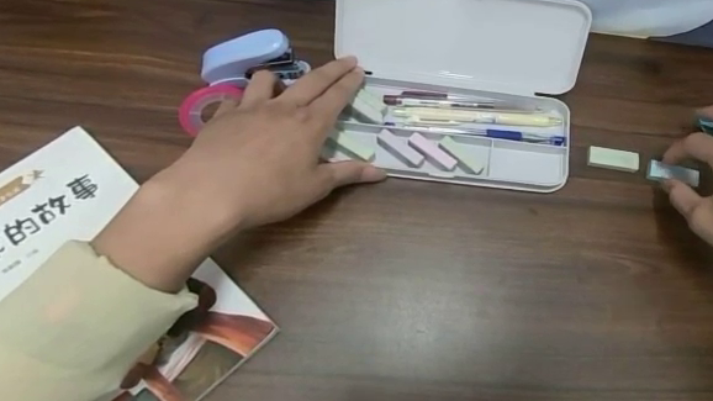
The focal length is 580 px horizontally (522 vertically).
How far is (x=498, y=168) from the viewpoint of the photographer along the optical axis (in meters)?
0.458

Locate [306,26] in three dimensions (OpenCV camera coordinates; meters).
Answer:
(-0.046, -0.175, 0.530)

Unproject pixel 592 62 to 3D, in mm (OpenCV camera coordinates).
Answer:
(216, -140, 498)

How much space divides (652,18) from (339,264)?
1.088 feet

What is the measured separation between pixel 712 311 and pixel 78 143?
0.495 m

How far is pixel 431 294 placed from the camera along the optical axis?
43.8cm

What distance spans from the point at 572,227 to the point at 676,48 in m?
0.230

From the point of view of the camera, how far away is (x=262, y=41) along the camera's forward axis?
46.0cm

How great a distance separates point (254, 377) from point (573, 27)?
36.2cm

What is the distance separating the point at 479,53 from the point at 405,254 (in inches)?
7.43

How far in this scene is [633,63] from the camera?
494 mm

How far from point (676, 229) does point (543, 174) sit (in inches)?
4.71

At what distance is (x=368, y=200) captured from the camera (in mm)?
470

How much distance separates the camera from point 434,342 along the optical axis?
0.426 metres

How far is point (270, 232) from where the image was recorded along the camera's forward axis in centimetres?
46.5

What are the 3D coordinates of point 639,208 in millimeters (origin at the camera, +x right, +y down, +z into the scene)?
(229, 11, 447)

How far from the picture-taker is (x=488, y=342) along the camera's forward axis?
42.4 centimetres

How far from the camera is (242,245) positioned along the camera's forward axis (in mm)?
463
